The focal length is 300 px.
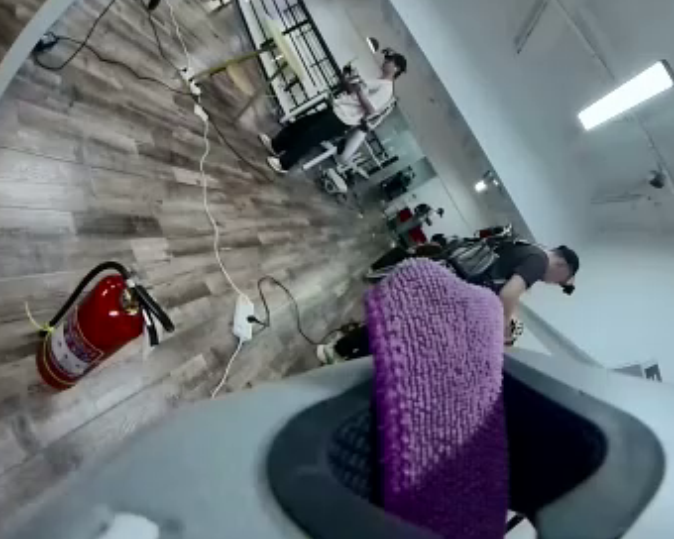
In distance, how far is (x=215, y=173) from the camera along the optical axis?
1862 mm

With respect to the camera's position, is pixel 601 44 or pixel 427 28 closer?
pixel 601 44

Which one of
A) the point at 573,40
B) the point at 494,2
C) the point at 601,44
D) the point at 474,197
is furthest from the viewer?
the point at 474,197

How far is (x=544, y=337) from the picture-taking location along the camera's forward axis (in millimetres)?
2312

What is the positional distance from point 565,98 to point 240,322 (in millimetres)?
3817

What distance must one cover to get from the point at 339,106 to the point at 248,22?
2.854 m

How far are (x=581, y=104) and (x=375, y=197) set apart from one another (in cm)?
385.8

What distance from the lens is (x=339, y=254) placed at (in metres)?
3.289

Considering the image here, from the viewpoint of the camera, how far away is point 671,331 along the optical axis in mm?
1112

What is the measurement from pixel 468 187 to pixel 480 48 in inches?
93.04

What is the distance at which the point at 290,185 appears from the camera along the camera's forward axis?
2984mm

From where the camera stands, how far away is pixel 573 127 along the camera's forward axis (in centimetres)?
251.6

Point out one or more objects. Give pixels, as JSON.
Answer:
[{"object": "cloth", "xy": [441, 415]}, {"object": "extinguisher", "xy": [90, 322]}]

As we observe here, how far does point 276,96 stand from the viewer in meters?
3.732

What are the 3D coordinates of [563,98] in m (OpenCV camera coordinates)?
(2.540, -1.981, 2.428)

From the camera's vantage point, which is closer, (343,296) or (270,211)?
(270,211)

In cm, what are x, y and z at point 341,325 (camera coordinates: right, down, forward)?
(3.0, 43.5, 242.4)

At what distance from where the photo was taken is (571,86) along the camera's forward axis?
2.188m
